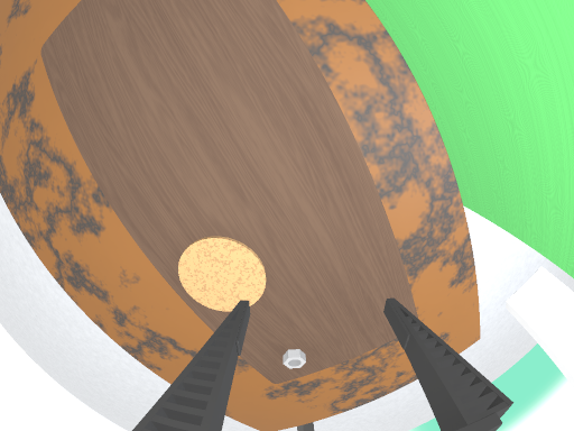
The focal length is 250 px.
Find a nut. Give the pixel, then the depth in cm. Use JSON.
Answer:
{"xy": [294, 355], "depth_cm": 27.3}

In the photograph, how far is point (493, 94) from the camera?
0.982 feet

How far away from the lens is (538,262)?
1377 millimetres

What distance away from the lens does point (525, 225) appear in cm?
37.7

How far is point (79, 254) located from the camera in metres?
0.22

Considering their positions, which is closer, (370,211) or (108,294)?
(370,211)

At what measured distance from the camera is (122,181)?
0.643 feet

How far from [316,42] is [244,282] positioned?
0.747 feet

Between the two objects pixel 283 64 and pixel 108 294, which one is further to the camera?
pixel 108 294

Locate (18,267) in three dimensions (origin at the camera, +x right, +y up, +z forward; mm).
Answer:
(-2324, -451, 1170)

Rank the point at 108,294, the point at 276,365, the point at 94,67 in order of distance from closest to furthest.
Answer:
the point at 94,67 < the point at 108,294 < the point at 276,365

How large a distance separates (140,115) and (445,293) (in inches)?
15.64

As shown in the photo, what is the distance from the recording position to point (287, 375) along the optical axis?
306mm

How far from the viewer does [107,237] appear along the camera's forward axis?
0.712ft

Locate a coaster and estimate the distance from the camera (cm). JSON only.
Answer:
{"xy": [221, 273], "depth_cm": 23.0}

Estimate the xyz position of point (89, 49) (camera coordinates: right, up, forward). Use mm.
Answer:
(-192, 161, 144)

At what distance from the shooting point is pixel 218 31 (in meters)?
0.15

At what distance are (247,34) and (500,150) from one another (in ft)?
1.72

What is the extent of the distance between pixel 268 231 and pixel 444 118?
573 millimetres
